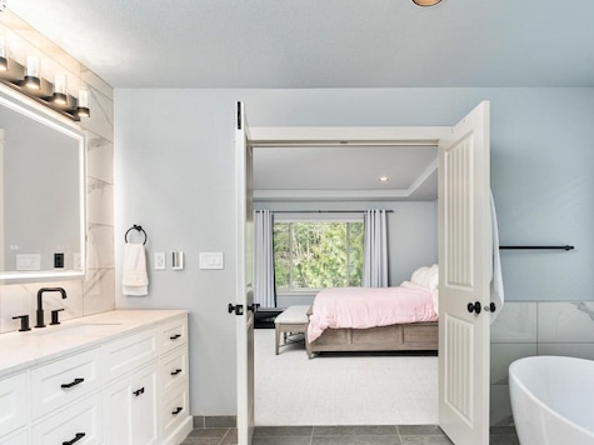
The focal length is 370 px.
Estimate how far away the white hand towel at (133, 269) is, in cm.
250.8
